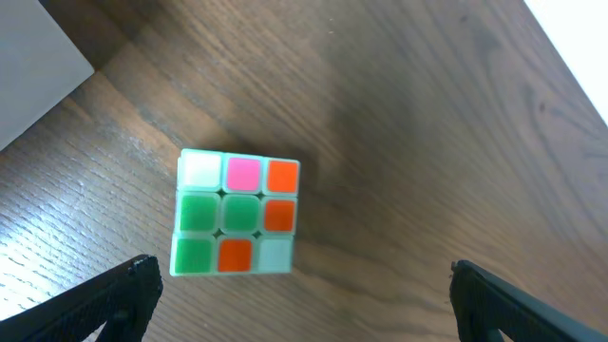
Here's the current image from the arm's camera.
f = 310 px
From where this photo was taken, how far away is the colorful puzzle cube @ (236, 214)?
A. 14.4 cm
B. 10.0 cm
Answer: A. 14.4 cm
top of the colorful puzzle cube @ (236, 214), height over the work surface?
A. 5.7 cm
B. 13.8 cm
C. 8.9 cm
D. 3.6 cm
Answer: A. 5.7 cm
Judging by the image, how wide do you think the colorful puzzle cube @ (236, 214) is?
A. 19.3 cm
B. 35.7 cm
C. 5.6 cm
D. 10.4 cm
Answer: C. 5.6 cm
